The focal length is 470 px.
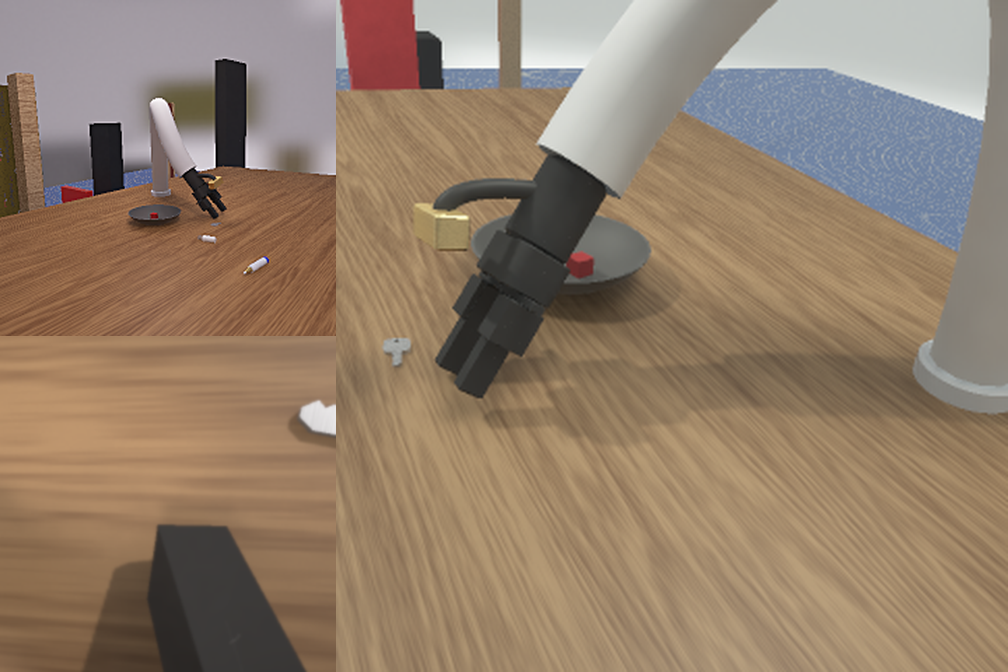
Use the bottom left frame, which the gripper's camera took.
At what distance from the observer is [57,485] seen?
0.110 m

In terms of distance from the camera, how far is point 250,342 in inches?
4.47

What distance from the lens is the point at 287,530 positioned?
0.357 feet

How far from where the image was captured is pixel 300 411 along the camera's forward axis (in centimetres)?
11.0

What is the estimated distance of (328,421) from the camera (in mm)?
108

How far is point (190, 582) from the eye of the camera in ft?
0.261

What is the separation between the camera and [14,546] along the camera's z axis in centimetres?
10.8

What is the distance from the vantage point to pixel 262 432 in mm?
111
